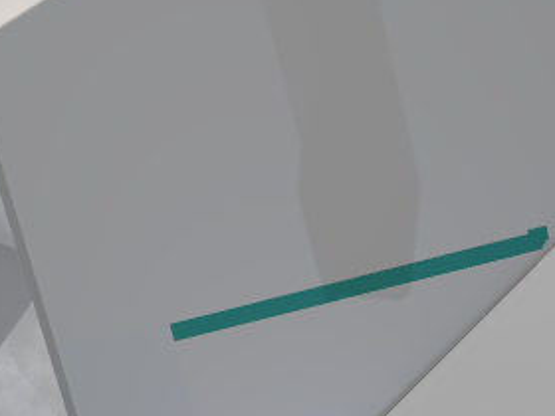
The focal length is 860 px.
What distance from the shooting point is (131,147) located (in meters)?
0.13

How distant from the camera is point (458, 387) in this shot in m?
0.14

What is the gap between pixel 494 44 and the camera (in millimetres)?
131

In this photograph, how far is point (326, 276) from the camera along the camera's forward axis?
13.4 cm

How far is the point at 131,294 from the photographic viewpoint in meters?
0.13

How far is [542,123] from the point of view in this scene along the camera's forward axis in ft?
0.44

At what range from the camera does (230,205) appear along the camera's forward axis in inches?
5.14

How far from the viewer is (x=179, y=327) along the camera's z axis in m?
0.13

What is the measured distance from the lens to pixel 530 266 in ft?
0.45
